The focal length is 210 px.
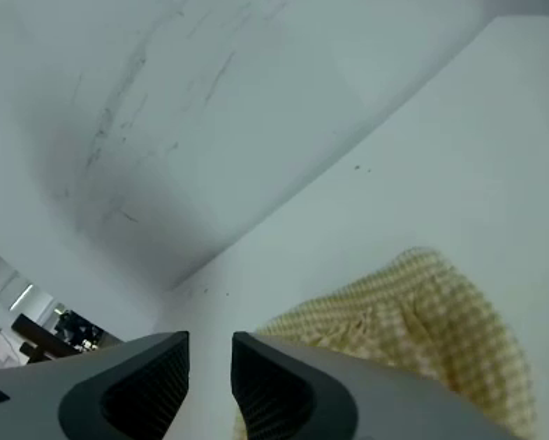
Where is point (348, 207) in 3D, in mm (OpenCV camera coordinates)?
(80, -14, 234)

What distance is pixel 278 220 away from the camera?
314 millimetres

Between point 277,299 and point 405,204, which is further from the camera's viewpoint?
point 277,299

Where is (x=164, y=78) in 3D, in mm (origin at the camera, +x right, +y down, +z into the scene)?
(-127, -182, 212)

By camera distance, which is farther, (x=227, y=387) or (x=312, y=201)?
(x=312, y=201)

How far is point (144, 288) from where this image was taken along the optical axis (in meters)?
0.42

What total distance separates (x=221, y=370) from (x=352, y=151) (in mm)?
317

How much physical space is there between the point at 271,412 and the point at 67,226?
0.49 m

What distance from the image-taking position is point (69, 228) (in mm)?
303

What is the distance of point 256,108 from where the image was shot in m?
0.25

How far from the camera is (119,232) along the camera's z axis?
12.83 inches

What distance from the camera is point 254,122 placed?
0.26 m

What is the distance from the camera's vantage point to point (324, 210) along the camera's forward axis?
0.26 metres

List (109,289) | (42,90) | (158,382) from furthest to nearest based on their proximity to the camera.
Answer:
(109,289)
(42,90)
(158,382)

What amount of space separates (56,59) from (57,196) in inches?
9.87

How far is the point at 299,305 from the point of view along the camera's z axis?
0.19 meters

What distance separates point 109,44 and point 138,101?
90 millimetres

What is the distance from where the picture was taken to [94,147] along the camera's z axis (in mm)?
237

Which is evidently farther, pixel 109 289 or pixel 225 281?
pixel 109 289

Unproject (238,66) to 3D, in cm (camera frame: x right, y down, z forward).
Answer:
(-3.3, -18.4, 22.1)

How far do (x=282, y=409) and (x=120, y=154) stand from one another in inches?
13.58

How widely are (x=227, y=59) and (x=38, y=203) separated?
0.46 m

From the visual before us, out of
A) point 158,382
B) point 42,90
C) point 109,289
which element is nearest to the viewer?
point 158,382
